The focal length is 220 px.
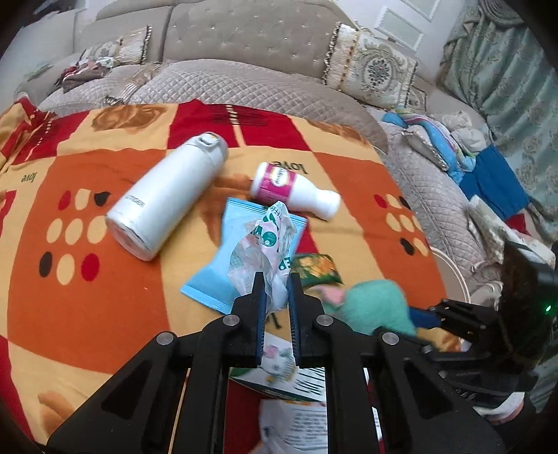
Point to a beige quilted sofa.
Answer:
(244, 42)

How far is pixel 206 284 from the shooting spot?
0.179m

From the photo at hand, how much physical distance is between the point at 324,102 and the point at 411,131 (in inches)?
19.45

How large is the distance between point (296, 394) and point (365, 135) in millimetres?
1157

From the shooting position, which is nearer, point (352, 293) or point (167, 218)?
point (352, 293)

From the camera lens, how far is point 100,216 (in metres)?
0.199

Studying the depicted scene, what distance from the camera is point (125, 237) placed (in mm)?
157

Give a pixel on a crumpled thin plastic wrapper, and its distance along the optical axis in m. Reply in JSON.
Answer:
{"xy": [265, 244], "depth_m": 0.124}

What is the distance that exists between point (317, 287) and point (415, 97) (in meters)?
1.926

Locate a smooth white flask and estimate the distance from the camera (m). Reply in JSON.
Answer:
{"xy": [164, 196], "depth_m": 0.179}

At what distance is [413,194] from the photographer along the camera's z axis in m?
0.903

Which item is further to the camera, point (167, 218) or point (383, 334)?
point (167, 218)

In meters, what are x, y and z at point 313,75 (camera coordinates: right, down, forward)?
(0.251, -1.024, 1.164)

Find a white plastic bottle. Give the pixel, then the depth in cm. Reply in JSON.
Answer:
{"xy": [296, 192], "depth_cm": 24.9}

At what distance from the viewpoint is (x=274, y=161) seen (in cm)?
33.3

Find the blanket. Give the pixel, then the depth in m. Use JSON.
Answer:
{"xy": [105, 290], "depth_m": 0.160}

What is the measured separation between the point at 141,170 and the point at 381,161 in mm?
490

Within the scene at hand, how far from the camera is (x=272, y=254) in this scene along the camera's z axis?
12.2 cm

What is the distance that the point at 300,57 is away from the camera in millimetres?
1064

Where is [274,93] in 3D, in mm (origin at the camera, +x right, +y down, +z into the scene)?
(-8, -621, 850)

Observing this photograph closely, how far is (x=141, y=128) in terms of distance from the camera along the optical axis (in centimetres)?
30.8
